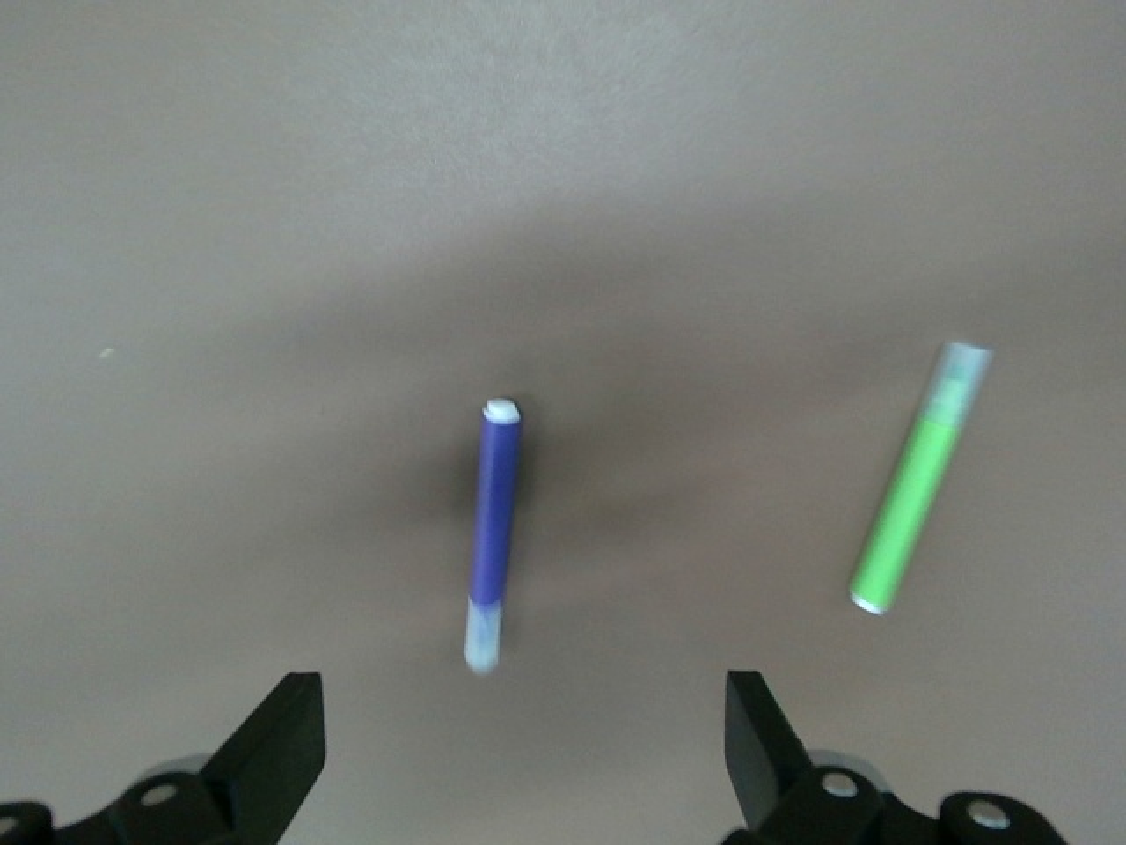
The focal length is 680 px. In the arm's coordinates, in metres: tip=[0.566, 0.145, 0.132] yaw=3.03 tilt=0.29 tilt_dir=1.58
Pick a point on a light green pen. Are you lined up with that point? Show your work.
Light green pen: at (952, 391)
Going straight down, the gripper lands at: (531, 452)
Offset right in the picture ~ 0.182 m
Offset up in the picture ~ 0.022 m
Picture right, in the arm's axes = (cos(yaw), sin(yaw)) = (cos(3.03), sin(3.03)) = (-0.994, 0.111)
Picture up, in the arm's axes = (-sin(yaw), cos(yaw)) = (-0.111, -0.994)
Move = offset right * picture right + offset up * picture up = 0.182 * (-0.994, 0.111) + 0.022 * (-0.111, -0.994) = (-0.183, -0.002) m
New position = tip + move = (0.566, 0.145) + (-0.183, -0.002) = (0.383, 0.143) m
Length of the move = sqrt((-0.183)**2 + (-0.002)**2) = 0.183 m
Lined up (within 0.02 m)? 0.183 >= 0.02, so no
